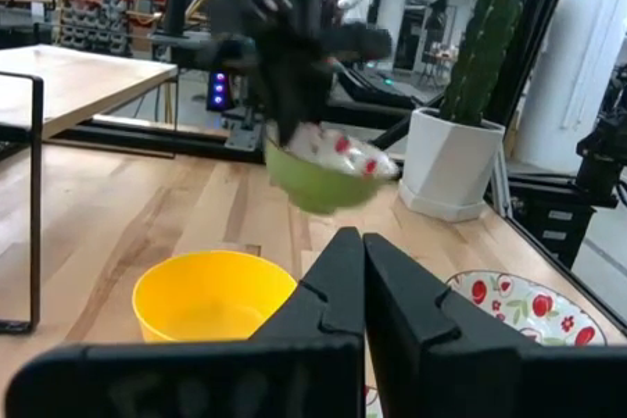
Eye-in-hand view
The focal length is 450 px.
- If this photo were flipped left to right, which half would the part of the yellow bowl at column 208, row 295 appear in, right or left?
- right
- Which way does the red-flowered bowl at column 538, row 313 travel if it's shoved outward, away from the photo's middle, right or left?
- right
